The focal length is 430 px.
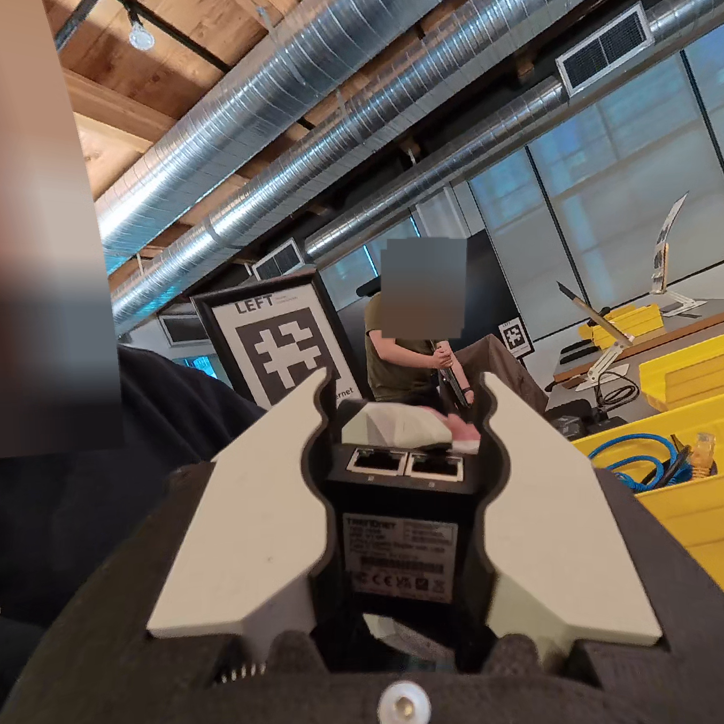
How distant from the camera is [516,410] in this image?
0.106m

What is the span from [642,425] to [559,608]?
50.7cm

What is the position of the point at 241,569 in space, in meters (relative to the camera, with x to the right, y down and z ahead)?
(-0.019, 0.034, 0.068)

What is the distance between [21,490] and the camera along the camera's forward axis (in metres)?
0.279

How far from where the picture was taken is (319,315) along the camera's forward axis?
34.55 inches

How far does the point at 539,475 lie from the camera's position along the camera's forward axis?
0.083m

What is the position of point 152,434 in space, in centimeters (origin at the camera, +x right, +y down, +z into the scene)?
(-16.6, 6.3, 36.0)

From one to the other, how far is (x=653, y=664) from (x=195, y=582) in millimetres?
67

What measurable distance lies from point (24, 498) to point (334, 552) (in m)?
0.293

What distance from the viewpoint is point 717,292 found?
4088 mm

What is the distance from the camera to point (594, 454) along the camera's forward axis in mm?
486

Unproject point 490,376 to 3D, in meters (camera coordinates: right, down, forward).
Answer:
(0.039, 0.006, 0.124)

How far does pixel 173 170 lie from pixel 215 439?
3.353 m

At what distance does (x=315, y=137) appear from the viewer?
352.9 centimetres

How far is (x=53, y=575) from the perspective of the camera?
257 mm

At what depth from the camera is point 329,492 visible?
0.117 m
